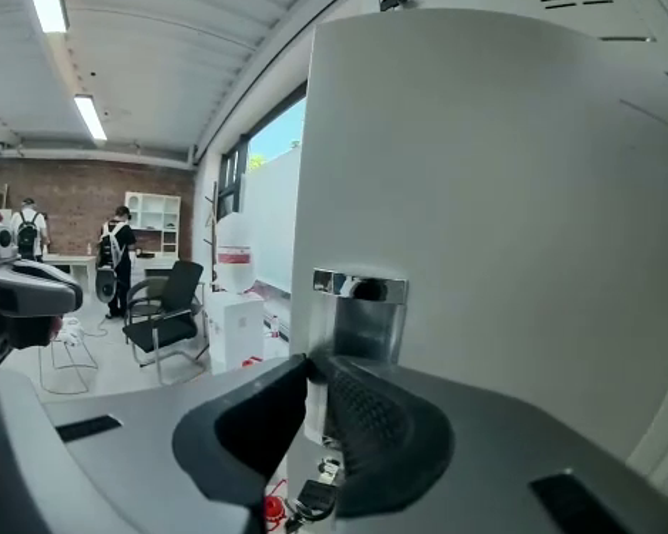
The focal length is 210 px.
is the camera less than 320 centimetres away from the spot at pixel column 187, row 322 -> Yes.
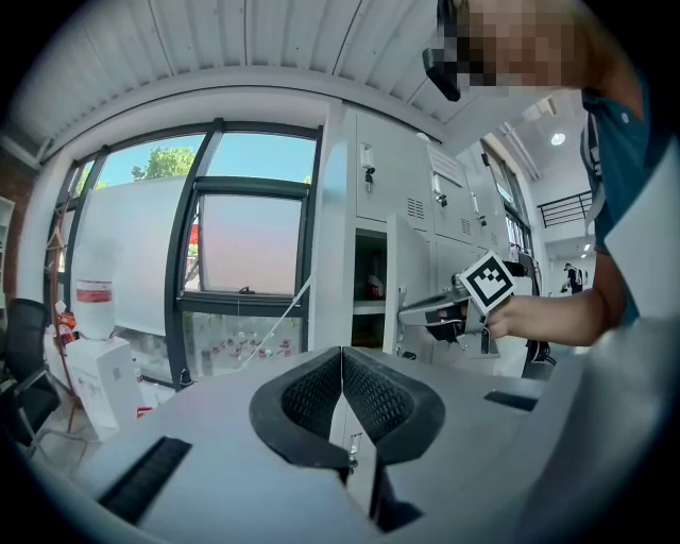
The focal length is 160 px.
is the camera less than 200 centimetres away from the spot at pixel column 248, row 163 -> Yes.
